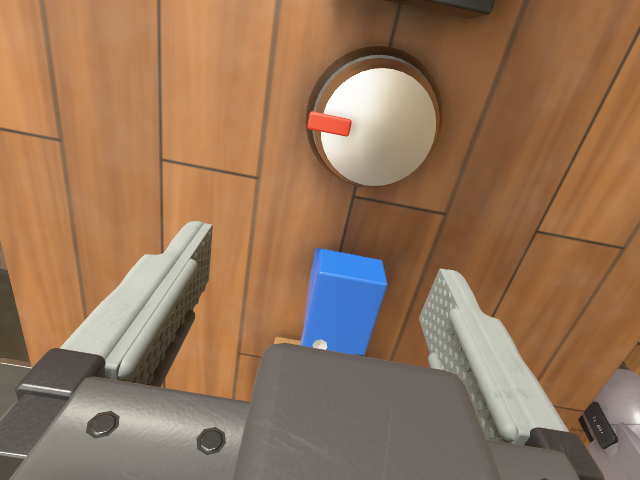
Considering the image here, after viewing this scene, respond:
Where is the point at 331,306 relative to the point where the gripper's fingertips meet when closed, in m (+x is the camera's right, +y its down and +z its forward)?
(0.008, 0.034, 0.109)

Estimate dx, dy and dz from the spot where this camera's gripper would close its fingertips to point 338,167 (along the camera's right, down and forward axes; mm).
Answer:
(13, -70, 125)

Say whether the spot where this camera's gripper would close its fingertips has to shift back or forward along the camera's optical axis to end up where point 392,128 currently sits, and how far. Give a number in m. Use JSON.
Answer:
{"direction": "forward", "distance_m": 0.106}

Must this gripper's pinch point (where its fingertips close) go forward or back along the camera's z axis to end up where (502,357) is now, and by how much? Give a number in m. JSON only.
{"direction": "back", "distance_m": 0.048}

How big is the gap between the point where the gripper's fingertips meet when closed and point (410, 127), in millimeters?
157

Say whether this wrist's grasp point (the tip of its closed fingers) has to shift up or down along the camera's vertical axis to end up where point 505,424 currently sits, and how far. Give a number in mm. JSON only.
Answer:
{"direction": "down", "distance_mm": 31}

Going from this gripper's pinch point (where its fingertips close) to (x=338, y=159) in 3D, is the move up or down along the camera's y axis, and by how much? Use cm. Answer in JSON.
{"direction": "up", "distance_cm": 7.6}

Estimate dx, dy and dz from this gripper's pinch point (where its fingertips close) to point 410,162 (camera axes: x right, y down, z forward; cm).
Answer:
(6.8, -7.3, 12.0)

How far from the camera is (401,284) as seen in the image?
386 mm

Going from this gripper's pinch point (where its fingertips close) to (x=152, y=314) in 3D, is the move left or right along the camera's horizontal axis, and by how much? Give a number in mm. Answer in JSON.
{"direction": "left", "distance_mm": 46}

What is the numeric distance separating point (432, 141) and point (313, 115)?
91 millimetres

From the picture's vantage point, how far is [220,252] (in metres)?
0.377

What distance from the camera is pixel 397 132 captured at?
0.870ft

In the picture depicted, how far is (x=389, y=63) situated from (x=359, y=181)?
0.280 feet

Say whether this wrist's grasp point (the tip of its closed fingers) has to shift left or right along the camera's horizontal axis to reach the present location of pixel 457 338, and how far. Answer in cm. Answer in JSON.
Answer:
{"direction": "right", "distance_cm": 4.7}

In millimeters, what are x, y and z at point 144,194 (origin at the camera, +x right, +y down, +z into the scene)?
(-168, -44, 351)

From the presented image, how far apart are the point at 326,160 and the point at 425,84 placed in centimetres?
8.9

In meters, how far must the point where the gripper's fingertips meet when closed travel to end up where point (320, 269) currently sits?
0.100

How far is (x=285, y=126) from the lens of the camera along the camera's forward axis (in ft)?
1.041

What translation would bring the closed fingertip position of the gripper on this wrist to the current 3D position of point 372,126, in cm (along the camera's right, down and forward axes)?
(3.7, -9.6, 10.6)
